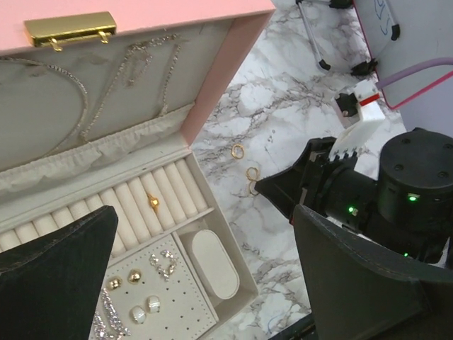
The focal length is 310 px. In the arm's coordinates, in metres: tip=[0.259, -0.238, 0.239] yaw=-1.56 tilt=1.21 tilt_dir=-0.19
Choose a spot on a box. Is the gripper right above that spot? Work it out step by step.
Box: pixel (52, 127)
Where the gripper would land: (129, 237)
Offset right in the picture ≈ -0.072 m
Offset up in the picture ≈ 0.058 m
Picture right, in the arm's axes = (cos(yaw), sin(yaw)) = (cos(-1.56), sin(-1.56)) = (0.011, -1.000)
Picture up, in the arm's axes = (-sin(yaw), cos(yaw)) = (1.000, 0.011)
Move = offset right × picture right + offset up × picture up = -0.072 × (0.011, -1.000) + 0.058 × (1.000, 0.011) = (0.057, 0.073) m
Goal = tip + move = (0.259, -0.238) + (0.057, 0.073) = (0.316, -0.165) m
Distance to move = √(0.057² + 0.073²) = 0.093 m
Lined up (within 0.02 m)? 0.093 ≥ 0.02, so no
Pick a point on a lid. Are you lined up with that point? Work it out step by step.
Lid: pixel (12, 108)
Where the gripper would land: (129, 237)
Offset right in the picture ≈ -0.090 m
Offset up in the picture ≈ 0.053 m
Picture right, in the arm's axes = (cos(yaw), sin(yaw)) = (cos(-1.56), sin(-1.56)) = (0.011, -1.000)
Picture up, in the arm's axes = (-sin(yaw), cos(yaw)) = (1.000, 0.011)
Move = offset right × picture right + offset up × picture up = -0.090 × (0.011, -1.000) + 0.053 × (1.000, 0.011) = (0.052, 0.091) m
Goal = tip + move = (0.259, -0.238) + (0.052, 0.091) = (0.311, -0.147) m
Distance to move = √(0.052² + 0.091²) = 0.105 m
Lined up (within 0.02 m)? 0.105 ≥ 0.02, so no
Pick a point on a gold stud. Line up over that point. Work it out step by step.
Gold stud: pixel (135, 273)
Where the gripper would land: (129, 237)
Offset right in the picture ≈ 0.007 m
Offset up in the picture ≈ -0.031 m
Picture right, in the arm's axes = (cos(yaw), sin(yaw)) = (cos(-1.56), sin(-1.56)) = (0.011, -1.000)
Picture up, in the arm's axes = (-sin(yaw), cos(yaw)) = (1.000, 0.011)
Move = offset right × picture right + offset up × picture up = 0.007 × (0.011, -1.000) + (-0.031) × (1.000, 0.011) = (-0.031, -0.007) m
Goal = tip + move = (0.259, -0.238) + (-0.031, -0.007) = (0.228, -0.245) m
Distance to move = √((-0.031)² + (-0.007)²) = 0.032 m
Lined up already (within 0.02 m)? 0.032 ≥ 0.02, so no
